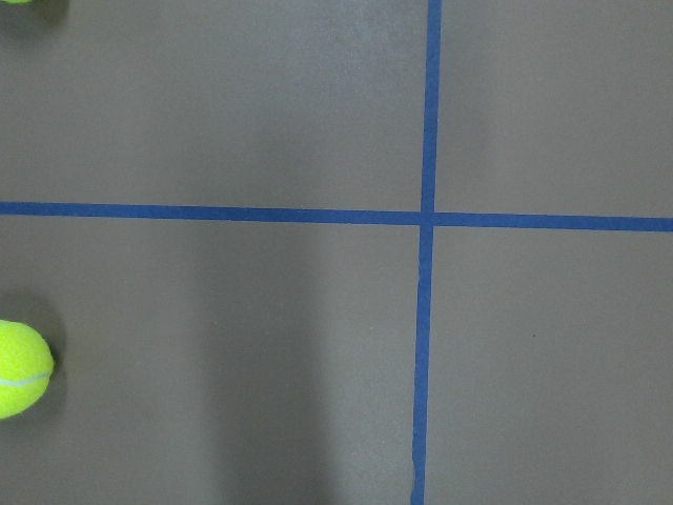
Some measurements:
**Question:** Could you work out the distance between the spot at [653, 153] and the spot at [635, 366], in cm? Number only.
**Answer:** 15.7

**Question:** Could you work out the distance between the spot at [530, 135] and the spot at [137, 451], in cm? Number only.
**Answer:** 38.5

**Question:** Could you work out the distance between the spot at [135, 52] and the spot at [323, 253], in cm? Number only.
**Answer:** 21.0

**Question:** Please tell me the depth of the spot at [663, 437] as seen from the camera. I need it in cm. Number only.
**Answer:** 35.9

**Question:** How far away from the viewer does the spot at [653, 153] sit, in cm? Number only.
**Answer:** 35.2

